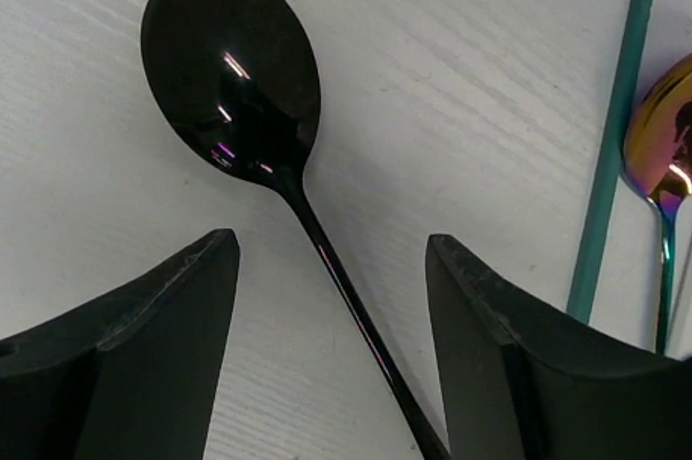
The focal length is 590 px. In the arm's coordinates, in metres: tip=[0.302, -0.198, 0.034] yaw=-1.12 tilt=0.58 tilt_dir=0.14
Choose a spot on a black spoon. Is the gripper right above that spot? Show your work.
Black spoon: pixel (229, 61)
Spot straight below the gripper: (322, 221)
Offset right in the image: about -0.022 m
Offset up in the image: about 0.045 m
Image right, in the arm's axes = (cos(yaw), sin(yaw)) = (cos(-1.12), sin(-1.12)) = (0.436, -0.900)
Image up, in the arm's axes = (-sin(yaw), cos(yaw)) = (0.900, 0.436)
Move = offset right * image right + offset up * image up = -0.022 * (0.436, -0.900) + 0.045 * (0.900, 0.436) = (0.031, 0.039) m
New position = tip + move = (0.302, -0.198) + (0.031, 0.039) = (0.333, -0.159) m
Distance to move = sqrt(0.031^2 + 0.039^2) = 0.050 m
Lined up (within 0.02 m)? 0.050 >= 0.02, so no
